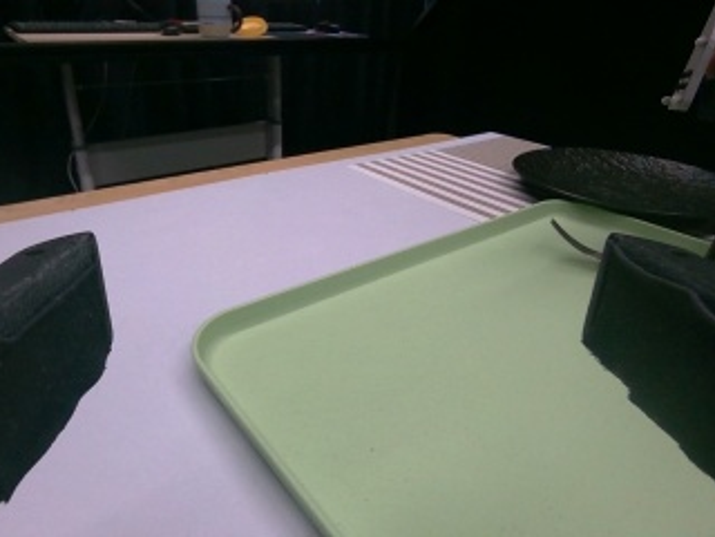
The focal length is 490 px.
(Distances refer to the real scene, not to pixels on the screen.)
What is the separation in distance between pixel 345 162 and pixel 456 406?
15.99 inches

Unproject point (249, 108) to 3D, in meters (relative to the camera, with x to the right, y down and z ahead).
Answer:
(-0.398, -0.585, 1.745)

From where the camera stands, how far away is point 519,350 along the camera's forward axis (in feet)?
0.913

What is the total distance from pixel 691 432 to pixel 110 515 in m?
0.182

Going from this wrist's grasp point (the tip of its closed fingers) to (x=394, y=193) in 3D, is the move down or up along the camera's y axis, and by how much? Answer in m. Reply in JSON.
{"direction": "up", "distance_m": 0.078}

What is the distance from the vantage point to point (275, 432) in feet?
0.693

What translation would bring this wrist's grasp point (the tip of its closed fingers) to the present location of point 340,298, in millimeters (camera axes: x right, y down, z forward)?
(-11, 17, 197)

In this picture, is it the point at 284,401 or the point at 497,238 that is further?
the point at 497,238

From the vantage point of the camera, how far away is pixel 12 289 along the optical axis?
6.3cm

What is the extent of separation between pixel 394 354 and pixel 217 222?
219 mm

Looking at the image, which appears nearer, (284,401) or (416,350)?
(284,401)

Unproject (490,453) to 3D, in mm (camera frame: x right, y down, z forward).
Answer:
(56, 79, 212)

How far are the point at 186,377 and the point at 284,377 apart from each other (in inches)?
1.98

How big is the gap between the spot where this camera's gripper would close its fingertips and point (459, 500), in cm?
12.3

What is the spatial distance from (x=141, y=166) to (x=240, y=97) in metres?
0.429

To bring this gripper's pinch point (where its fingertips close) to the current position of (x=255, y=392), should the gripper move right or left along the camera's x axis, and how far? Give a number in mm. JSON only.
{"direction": "left", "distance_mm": 49}

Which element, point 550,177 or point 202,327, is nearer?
point 202,327

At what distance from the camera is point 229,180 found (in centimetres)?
52.1

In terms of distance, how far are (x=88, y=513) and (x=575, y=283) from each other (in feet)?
1.049

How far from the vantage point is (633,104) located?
878mm

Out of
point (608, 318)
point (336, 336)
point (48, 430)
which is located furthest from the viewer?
point (336, 336)

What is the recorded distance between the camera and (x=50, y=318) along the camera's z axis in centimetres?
6.8

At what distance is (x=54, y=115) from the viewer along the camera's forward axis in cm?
145.2

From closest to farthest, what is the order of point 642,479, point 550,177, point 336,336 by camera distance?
point 642,479 < point 336,336 < point 550,177

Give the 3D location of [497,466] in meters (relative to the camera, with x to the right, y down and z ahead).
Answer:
(0.057, 0.082, 0.206)

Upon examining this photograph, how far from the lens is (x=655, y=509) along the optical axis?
0.195 meters

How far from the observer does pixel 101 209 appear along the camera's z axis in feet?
1.385
